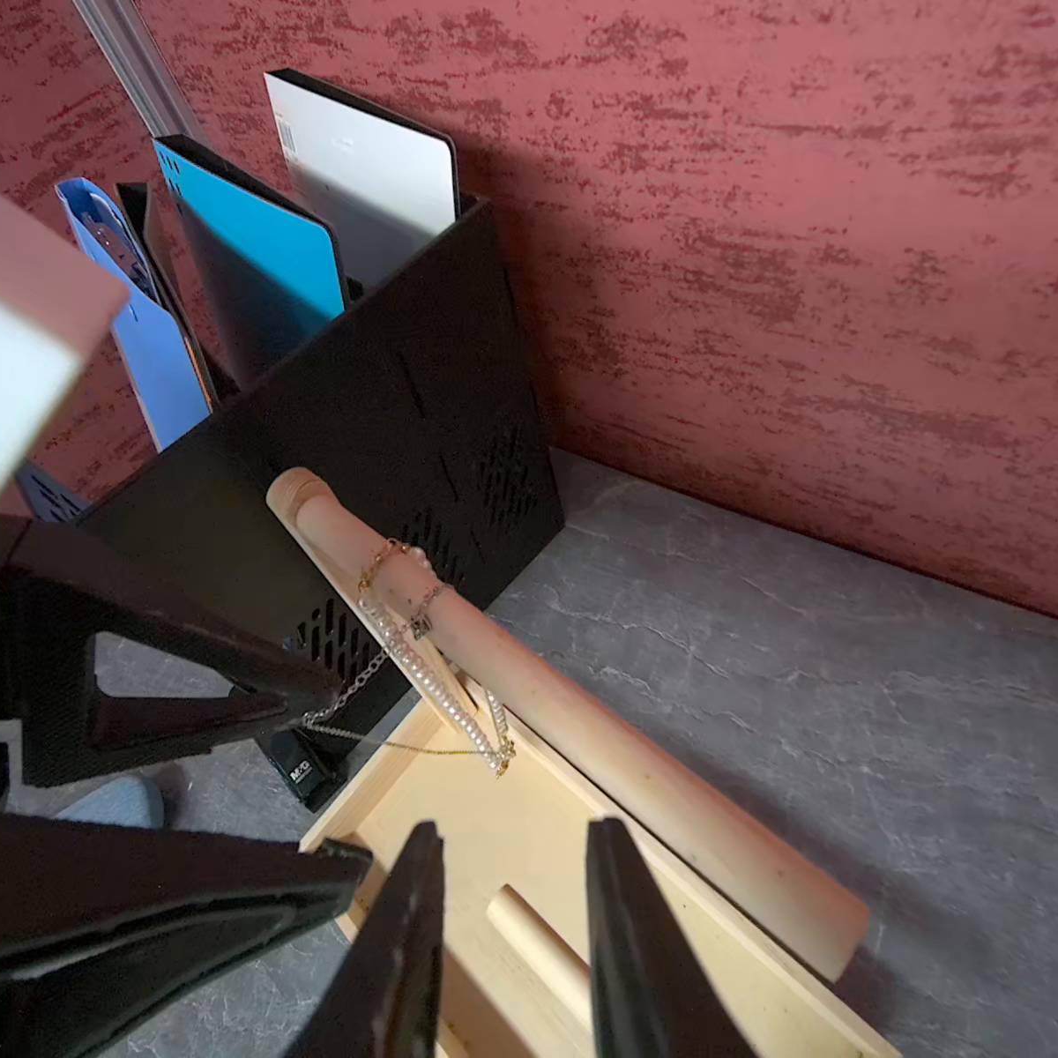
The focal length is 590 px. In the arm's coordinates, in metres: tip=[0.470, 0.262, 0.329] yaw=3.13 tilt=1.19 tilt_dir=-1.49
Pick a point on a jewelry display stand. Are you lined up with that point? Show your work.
Jewelry display stand: at (762, 909)
Going straight down, the gripper lands at: (638, 1011)
Offset right in the picture ≈ 0.045 m
Offset up in the picture ≈ 0.004 m
Picture right, in the arm's axes = (cos(yaw), sin(yaw)) = (cos(3.13), sin(3.13)) = (-1.000, 0.012)
Picture up, in the arm's axes = (-sin(yaw), cos(yaw)) = (-0.012, -1.000)
Move = offset right × picture right + offset up × picture up = 0.045 × (-1.000, 0.012) + 0.004 × (-0.012, -1.000) = (-0.045, -0.003) m
New position = tip + move = (0.470, 0.262) + (-0.045, -0.003) = (0.425, 0.259) m
Distance to move = √((-0.045)² + (-0.003)²) = 0.045 m
Lined up (within 0.02 m)? 0.045 ≥ 0.02, so no
